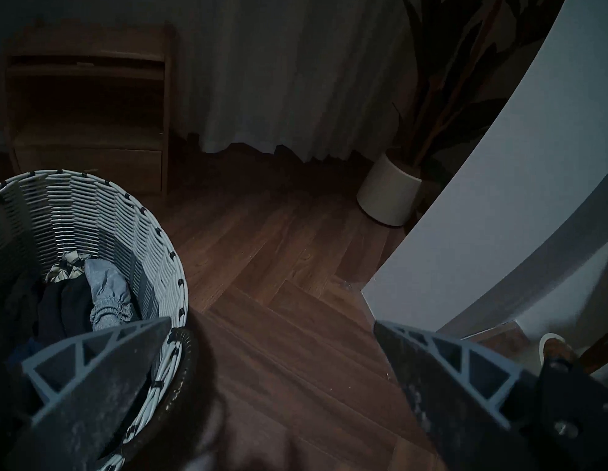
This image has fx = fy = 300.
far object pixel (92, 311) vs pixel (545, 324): pixel (545, 324)
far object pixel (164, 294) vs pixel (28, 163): pixel (28, 163)
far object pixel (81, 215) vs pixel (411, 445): pixel (411, 445)
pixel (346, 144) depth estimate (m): 1.290
